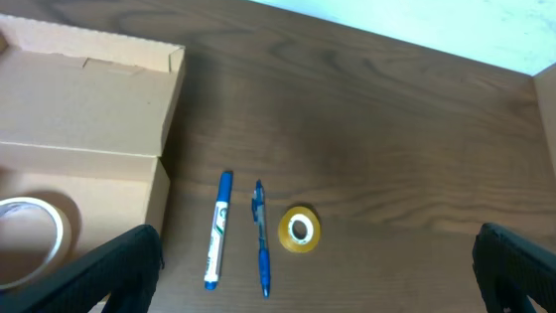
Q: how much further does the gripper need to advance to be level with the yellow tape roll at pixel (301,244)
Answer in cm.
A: approx. 24.5 centimeters
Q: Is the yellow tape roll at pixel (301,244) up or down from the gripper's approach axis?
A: down
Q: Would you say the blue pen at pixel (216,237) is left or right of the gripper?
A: left
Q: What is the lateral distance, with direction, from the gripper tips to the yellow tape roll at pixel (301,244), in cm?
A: 1.9 centimeters left
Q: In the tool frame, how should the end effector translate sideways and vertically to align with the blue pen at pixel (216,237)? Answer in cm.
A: 12.2 centimeters left; 20.9 centimeters down
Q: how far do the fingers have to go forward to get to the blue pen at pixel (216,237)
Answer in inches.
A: approx. 9.1 inches
